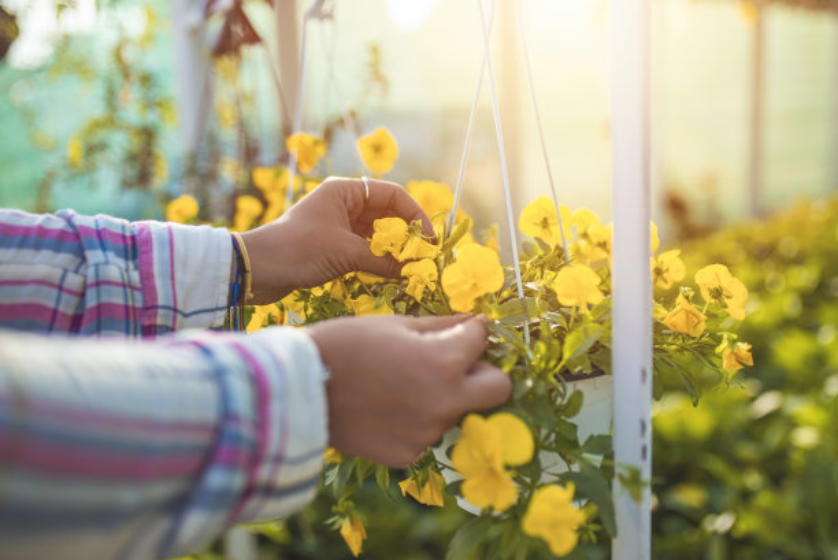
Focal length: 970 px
the yellow flower at (492,457) or the yellow bracelet at (247,266) in front - The yellow flower.
measured depth of the green leaf at (596,493) - 22.5 in.
camera depth of the beaded bracelet at (236,288) - 27.5 in.
the green leaf at (596,493) max extent - 1.8 in.
the beaded bracelet at (236,288) major axis length - 2.7 in.
width of the green leaf at (596,493) - 0.7 in.
true width of the yellow flower at (492,457) - 2.1 in.
